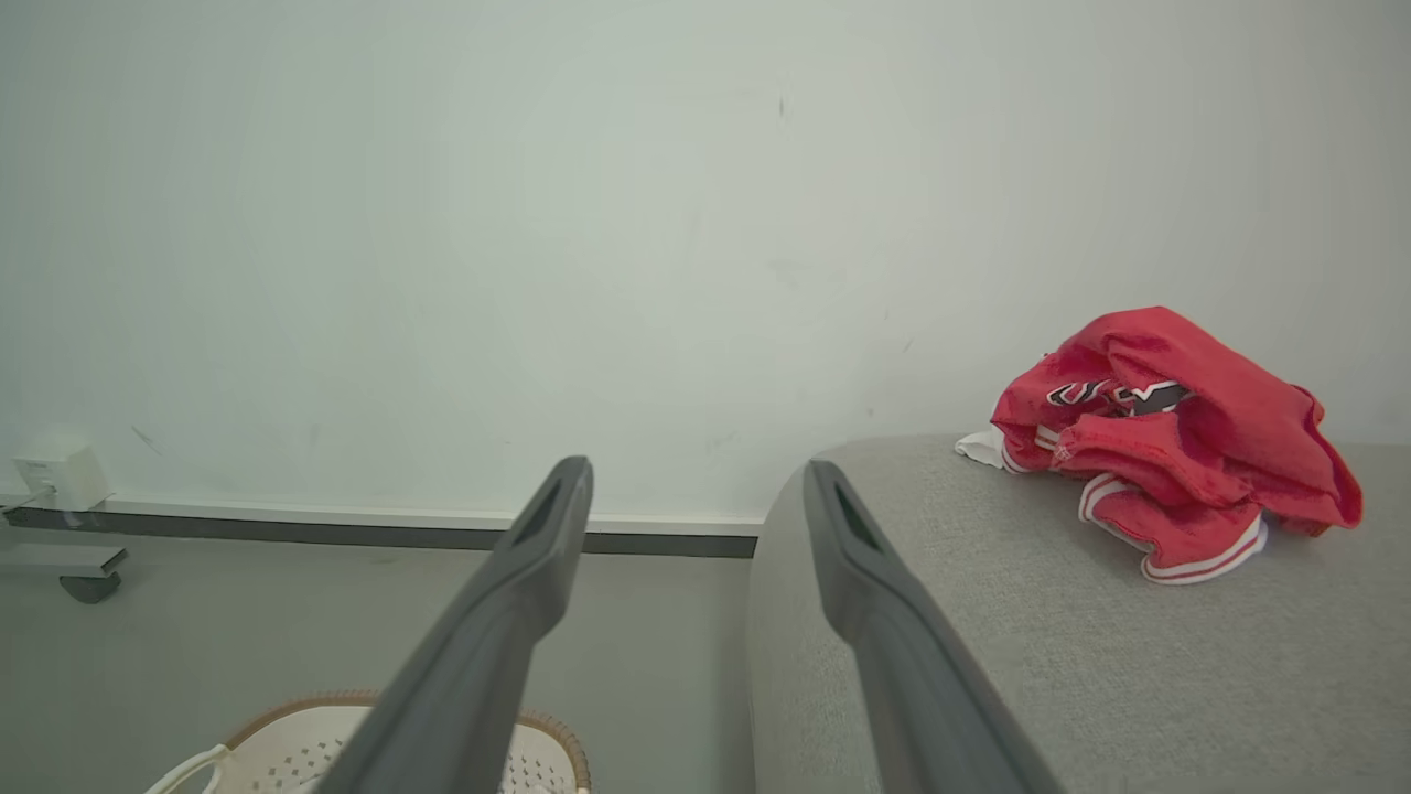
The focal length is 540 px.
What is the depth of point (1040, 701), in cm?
23.4
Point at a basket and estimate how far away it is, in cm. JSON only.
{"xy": [277, 757], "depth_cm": 42.7}
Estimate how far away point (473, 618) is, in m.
0.074
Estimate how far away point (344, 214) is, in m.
0.601
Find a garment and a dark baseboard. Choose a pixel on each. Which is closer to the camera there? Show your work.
Garment: pixel (1143, 411), depth ≈ 27.4 cm
Dark baseboard: pixel (463, 538), depth ≈ 81.6 cm
Comparison: 27.4 < 81.6
Closer to the camera: garment
